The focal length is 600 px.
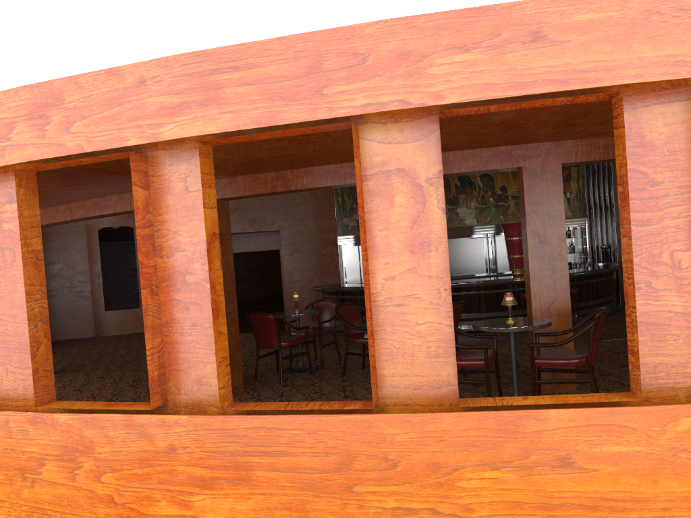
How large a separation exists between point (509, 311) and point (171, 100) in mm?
3184

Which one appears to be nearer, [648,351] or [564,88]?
[564,88]

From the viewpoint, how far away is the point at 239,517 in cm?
313

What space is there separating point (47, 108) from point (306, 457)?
241cm

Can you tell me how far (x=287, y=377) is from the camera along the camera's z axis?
700 cm

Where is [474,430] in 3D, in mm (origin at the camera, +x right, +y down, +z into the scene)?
(613, 779, 2854)

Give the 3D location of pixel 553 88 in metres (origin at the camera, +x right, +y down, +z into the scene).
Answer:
(0.95, -0.82, 2.74)

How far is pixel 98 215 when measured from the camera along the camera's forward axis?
6.97 meters

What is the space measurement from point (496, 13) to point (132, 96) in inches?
75.1

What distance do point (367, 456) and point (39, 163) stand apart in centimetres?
266

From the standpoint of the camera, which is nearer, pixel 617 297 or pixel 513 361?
pixel 513 361

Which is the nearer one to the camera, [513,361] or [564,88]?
[564,88]

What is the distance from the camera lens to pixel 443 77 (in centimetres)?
282

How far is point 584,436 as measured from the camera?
2.78m

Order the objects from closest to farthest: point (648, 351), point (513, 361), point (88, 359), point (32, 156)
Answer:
point (648, 351) → point (32, 156) → point (513, 361) → point (88, 359)

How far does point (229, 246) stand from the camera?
6352 mm

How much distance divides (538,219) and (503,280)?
6.50m

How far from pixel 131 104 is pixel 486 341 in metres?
8.76

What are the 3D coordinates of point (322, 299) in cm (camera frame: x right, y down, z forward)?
(-30, 43, 799)

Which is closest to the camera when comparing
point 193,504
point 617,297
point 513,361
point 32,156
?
point 193,504

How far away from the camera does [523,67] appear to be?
9.05 ft

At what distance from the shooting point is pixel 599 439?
2.77 m

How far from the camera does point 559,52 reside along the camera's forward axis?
2.73 metres
